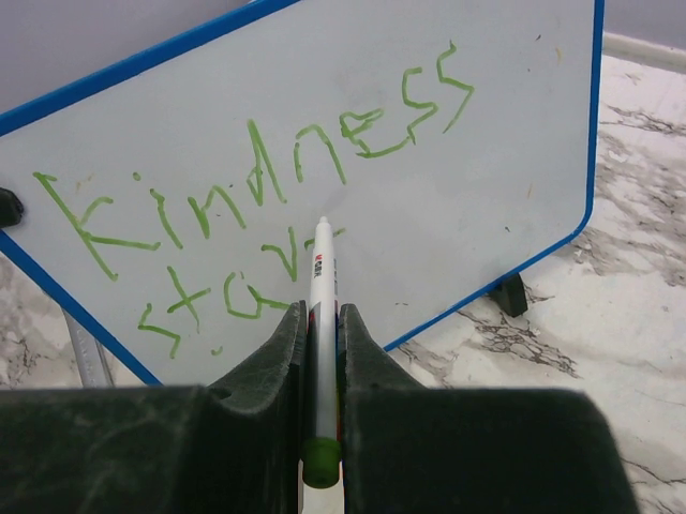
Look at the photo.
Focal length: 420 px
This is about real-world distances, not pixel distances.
[request] Tell me the distance between the spot at pixel 429,227 and the spot at pixel 240,335.
[reply] Roughly 12.1 centimeters.
[request] So how far away from us is the spot at pixel 110,336 in this picture?
[reply] 19.7 centimeters or so.
[request] Would the spot at pixel 461,281 be more than 60 centimeters from the camera in this shot? (Y/N)
[reply] N
[request] What depth does the camera see the spot at pixel 429,227 at?
[reply] The camera is 24.1 centimeters from the spot at pixel 429,227.
[request] What is the true 3D distance from the spot at pixel 110,336 to the spot at pixel 669,110?
[reply] Close to 47.1 centimeters.
[request] Could you tell me how far apart the spot at pixel 62,265 and the spot at pixel 461,281 really are?
[reply] Close to 21.9 centimeters.
[request] Given 30 centimeters, is the spot at pixel 669,110 nearer the camera than that? (Y/N)
[reply] N
